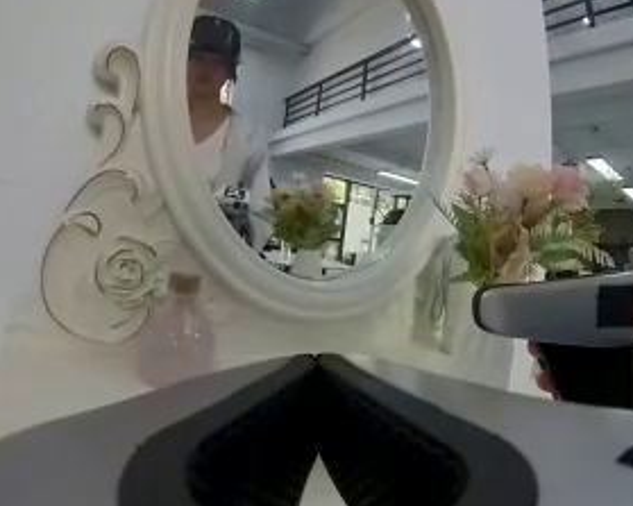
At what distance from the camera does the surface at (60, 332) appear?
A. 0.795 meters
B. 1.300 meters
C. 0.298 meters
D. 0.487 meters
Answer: C. 0.298 meters
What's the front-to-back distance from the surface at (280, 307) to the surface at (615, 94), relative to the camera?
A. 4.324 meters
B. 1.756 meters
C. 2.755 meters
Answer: B. 1.756 meters
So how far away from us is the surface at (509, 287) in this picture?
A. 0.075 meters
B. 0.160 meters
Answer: B. 0.160 meters
